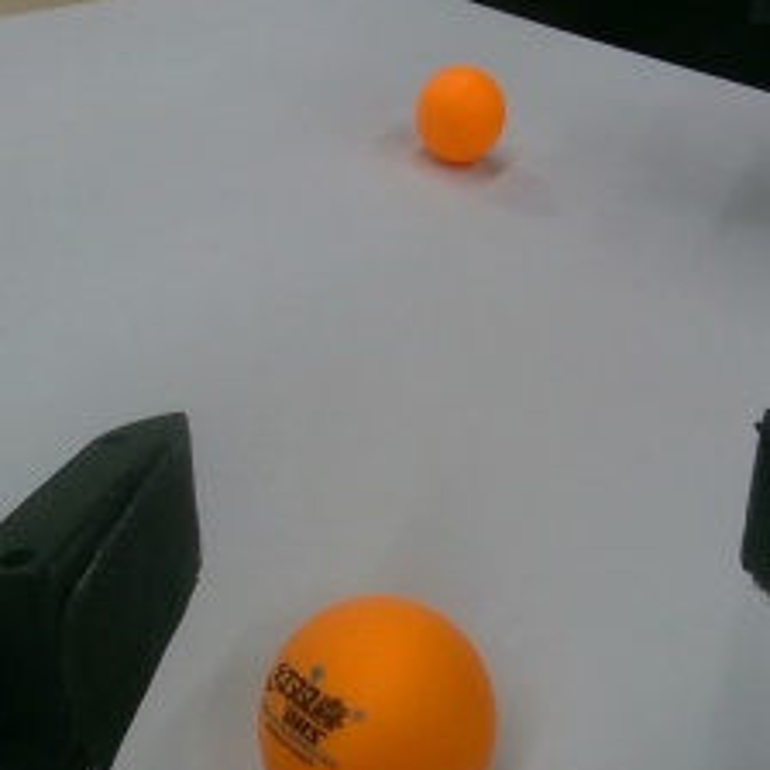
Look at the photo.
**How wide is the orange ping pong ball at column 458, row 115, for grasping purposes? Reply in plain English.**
About 37mm, judging by the image.

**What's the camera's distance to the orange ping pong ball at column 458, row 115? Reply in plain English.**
Roughly 316mm.

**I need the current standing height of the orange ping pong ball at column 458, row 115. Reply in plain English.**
It stands 38mm high.

